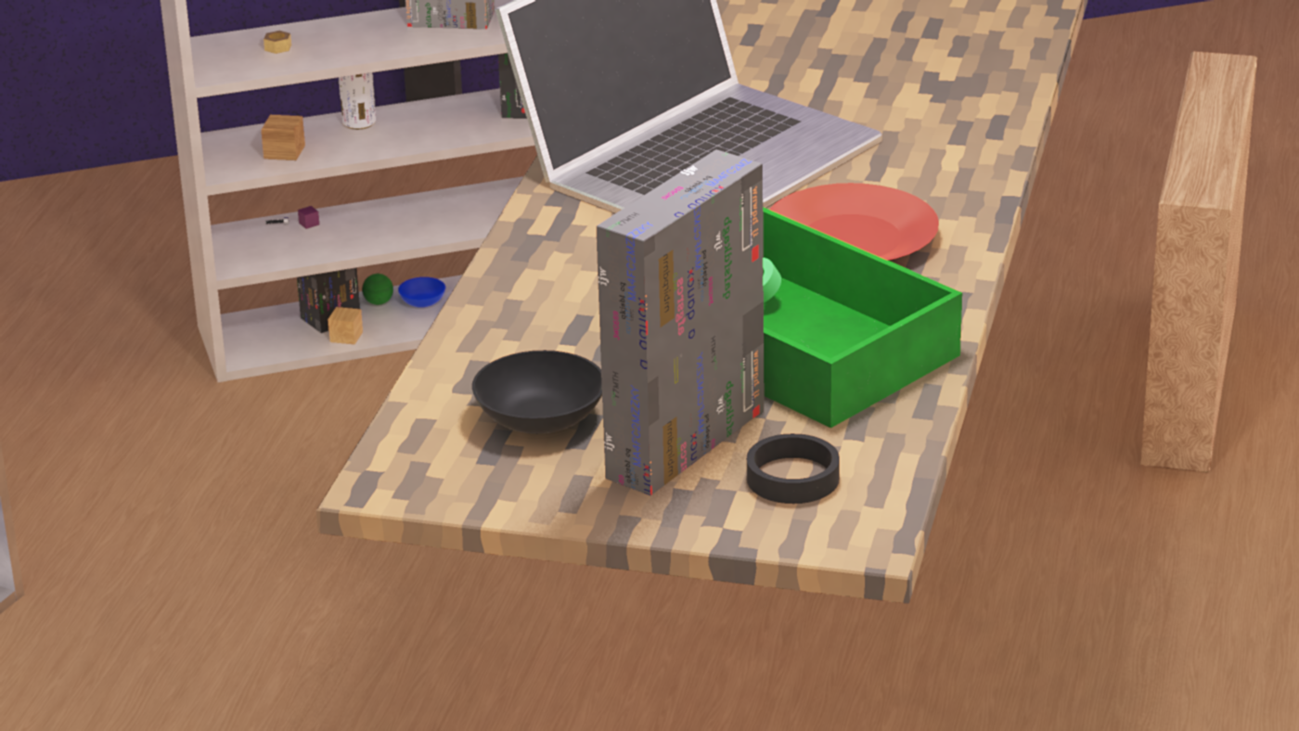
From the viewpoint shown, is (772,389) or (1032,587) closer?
(772,389)

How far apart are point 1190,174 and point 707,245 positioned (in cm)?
166.0

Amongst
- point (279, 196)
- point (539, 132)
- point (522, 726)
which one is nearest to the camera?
point (539, 132)

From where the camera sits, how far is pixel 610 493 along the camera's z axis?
2.898m

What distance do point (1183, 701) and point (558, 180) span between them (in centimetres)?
117.3

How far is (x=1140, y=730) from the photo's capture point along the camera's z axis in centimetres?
392.6

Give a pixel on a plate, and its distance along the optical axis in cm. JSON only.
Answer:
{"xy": [864, 216], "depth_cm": 338.1}

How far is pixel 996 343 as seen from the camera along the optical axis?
189.57 inches

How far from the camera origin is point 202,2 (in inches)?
210.85

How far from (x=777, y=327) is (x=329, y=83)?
2495 millimetres

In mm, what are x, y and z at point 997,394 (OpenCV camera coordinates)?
(546, 46, 4677)

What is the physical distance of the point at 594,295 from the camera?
10.645ft

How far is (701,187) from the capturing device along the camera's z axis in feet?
9.327

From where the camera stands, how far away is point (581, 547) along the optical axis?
2835 millimetres

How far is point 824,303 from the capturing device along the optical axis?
3.210 meters

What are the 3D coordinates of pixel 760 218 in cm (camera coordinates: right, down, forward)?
(10.8, -14.4, 291.2)

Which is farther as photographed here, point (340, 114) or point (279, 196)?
point (279, 196)

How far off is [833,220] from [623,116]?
32.0 centimetres
